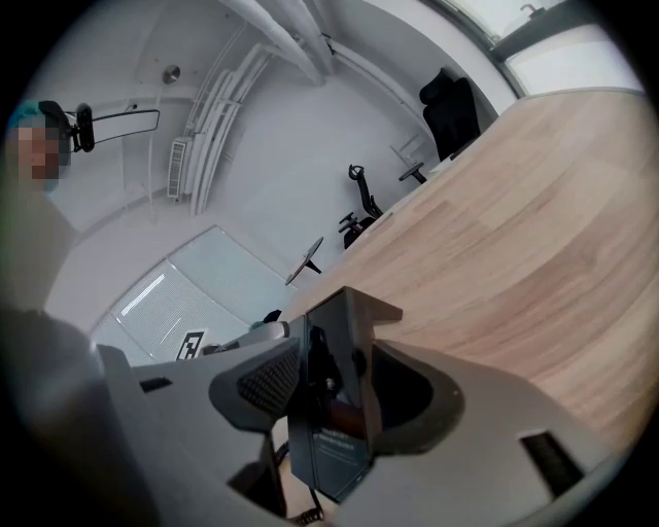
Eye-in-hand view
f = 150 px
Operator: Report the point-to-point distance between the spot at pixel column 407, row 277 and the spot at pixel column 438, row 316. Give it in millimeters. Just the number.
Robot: 96
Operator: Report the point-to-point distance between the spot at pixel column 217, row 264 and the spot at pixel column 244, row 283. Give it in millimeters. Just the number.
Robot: 547
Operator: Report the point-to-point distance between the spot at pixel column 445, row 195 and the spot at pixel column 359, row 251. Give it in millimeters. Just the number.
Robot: 290
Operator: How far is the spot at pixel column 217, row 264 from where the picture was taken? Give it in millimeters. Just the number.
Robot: 2197
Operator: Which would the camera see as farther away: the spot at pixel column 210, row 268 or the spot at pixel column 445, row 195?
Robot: spot at pixel column 210, row 268
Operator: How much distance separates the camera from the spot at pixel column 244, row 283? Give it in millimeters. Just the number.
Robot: 2367
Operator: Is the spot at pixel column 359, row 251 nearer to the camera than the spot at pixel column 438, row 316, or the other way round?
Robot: spot at pixel column 438, row 316
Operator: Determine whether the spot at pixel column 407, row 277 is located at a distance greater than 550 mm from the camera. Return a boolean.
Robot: false
